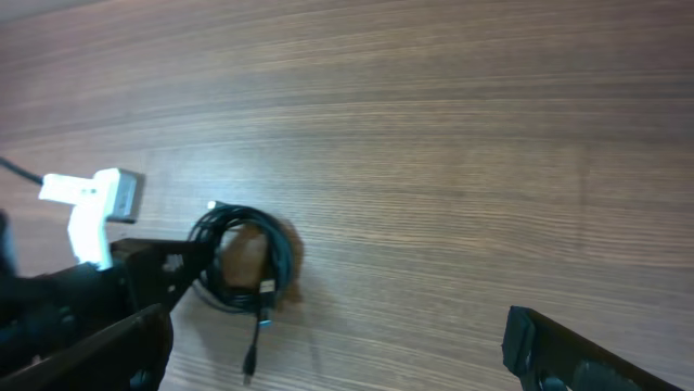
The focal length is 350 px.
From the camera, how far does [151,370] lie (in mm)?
85

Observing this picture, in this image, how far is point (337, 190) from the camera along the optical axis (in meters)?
0.357

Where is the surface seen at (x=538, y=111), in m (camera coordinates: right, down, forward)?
(0.180, -0.076, 0.323)

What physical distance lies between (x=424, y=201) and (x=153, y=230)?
313mm

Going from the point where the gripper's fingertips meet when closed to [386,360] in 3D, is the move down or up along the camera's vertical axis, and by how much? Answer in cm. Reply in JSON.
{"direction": "down", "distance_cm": 10.5}

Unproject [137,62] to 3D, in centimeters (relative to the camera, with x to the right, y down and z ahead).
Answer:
(-30.7, -19.6, 51.9)

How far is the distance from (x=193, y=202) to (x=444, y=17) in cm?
35.0

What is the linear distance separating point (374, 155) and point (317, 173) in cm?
6.3

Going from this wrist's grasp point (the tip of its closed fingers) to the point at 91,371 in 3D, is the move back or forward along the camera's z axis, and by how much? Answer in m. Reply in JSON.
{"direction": "back", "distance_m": 0.029}

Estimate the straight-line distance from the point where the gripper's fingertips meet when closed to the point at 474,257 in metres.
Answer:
0.235

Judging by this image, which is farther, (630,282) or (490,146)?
(490,146)

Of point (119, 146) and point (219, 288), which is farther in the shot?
point (119, 146)

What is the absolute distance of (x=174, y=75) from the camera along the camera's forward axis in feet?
1.592

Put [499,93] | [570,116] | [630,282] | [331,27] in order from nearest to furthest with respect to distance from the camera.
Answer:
1. [630,282]
2. [570,116]
3. [499,93]
4. [331,27]

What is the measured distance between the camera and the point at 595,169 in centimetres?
29.3

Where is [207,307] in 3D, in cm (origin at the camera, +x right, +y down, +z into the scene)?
(-14.0, 11.7, 36.0)

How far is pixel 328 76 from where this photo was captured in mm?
406

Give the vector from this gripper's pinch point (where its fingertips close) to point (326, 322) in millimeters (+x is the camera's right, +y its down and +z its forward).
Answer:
(-15, 81, 226)

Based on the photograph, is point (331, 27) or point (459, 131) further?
point (331, 27)

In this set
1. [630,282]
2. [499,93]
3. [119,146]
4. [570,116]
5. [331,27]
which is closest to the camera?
[630,282]

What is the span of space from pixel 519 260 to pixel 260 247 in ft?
0.797

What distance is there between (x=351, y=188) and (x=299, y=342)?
0.153 meters

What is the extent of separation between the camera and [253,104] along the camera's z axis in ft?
1.400

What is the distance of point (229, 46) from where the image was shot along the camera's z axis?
471 millimetres

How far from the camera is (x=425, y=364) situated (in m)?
0.286

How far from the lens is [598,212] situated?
283 millimetres

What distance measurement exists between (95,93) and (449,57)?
1.670 feet
